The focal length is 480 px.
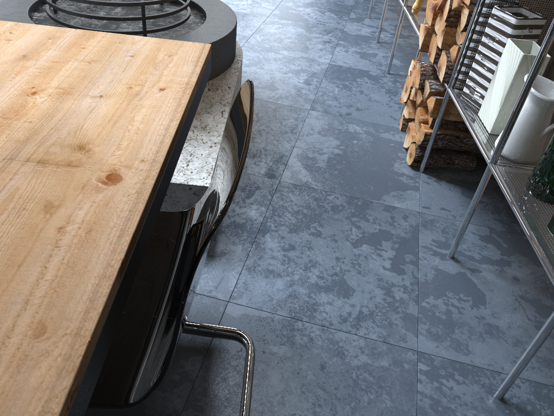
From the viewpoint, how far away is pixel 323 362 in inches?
54.7

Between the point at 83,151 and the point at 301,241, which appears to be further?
the point at 301,241

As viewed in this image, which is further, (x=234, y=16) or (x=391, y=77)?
(x=391, y=77)

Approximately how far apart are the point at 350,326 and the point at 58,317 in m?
1.08

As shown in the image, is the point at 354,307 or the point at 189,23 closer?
the point at 354,307

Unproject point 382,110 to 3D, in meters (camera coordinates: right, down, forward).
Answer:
(0.59, -0.54, 2.69)

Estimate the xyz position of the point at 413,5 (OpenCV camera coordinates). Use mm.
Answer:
(770, -1136, 2703)

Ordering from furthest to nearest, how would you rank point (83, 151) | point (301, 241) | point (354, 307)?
1. point (301, 241)
2. point (354, 307)
3. point (83, 151)

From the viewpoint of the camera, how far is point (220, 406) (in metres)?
1.26

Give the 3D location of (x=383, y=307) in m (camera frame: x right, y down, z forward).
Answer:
(0.35, 0.33, 1.57)

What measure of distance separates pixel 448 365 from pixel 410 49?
2.68 metres

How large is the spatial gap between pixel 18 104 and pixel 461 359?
53.0 inches

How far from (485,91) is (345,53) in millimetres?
1674

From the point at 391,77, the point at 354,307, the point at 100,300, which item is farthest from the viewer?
the point at 391,77

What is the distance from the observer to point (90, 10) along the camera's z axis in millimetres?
2351

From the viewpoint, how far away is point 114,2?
6.48 ft

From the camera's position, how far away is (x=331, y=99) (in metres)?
2.74

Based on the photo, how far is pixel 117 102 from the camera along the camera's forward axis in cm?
98

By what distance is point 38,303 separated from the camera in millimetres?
579

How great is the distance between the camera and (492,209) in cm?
205

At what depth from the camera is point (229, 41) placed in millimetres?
2244

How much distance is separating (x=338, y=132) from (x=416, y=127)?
387 millimetres

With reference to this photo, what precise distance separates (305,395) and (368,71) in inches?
91.7
